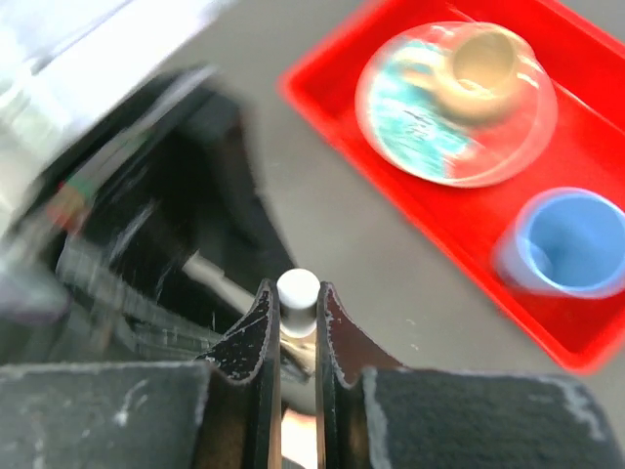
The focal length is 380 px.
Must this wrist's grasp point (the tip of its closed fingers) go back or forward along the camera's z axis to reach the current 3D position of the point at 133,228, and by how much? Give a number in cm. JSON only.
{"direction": "back", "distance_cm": 5.1}

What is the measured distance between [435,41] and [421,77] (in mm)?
86

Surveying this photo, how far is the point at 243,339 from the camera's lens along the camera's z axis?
89 mm

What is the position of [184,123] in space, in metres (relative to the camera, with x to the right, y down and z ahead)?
(-0.039, -0.034, 0.115)

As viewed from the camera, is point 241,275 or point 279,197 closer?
point 241,275

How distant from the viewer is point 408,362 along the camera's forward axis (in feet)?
1.426

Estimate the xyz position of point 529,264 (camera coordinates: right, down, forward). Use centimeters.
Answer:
(18.1, 2.2, 31.7)

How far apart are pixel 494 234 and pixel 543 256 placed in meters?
0.056

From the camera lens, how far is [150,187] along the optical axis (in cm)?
11.7

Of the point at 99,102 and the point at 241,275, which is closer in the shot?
the point at 99,102

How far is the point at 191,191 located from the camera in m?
0.141

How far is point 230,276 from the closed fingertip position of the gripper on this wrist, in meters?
0.050

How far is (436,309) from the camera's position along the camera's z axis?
444 millimetres

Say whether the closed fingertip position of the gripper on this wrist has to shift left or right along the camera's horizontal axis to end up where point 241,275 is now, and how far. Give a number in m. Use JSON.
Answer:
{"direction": "left", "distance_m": 0.029}

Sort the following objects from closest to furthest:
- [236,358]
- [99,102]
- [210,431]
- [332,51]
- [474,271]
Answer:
[210,431], [236,358], [99,102], [474,271], [332,51]

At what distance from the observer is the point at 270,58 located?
56.3 cm

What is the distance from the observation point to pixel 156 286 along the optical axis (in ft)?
0.363

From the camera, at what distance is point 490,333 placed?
0.428m

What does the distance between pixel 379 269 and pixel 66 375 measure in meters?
0.445

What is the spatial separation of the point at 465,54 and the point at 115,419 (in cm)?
48.5

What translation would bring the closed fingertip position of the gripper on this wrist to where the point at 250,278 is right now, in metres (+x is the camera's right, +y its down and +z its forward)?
(-0.024, -0.001, 0.026)

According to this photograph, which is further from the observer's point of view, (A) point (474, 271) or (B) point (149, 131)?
(A) point (474, 271)

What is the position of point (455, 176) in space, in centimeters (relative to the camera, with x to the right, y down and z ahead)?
(16.9, -7.2, 45.1)

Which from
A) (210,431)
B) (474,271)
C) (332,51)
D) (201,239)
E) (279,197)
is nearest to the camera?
(210,431)

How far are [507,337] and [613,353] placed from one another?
0.350 ft

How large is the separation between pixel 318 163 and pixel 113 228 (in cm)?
42.9

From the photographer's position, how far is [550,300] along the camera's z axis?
42.2 cm
